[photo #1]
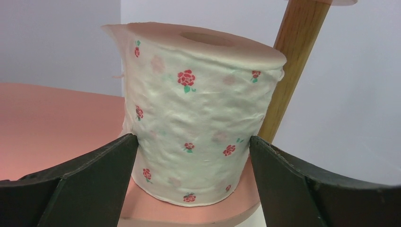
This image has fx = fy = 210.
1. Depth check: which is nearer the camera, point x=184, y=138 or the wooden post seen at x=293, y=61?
Point x=184, y=138.
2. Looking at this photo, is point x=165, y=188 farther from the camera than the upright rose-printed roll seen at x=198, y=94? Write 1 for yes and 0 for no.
1
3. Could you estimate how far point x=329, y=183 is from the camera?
6.2 cm.
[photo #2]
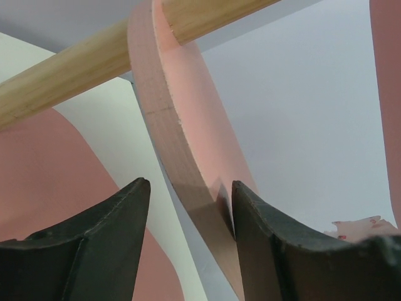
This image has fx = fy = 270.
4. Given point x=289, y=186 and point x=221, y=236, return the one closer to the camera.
Point x=221, y=236.
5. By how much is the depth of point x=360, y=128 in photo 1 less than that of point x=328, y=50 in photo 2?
12.8 cm.
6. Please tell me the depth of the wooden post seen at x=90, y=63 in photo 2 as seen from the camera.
17.1 cm.
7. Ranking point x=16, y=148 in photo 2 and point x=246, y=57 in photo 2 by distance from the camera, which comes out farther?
Point x=246, y=57 in photo 2.
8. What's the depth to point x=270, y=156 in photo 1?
10.5 cm.
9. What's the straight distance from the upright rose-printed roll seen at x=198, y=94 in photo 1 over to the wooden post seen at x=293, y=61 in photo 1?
9.9 cm.
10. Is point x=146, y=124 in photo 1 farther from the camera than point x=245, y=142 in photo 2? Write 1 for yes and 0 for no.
0
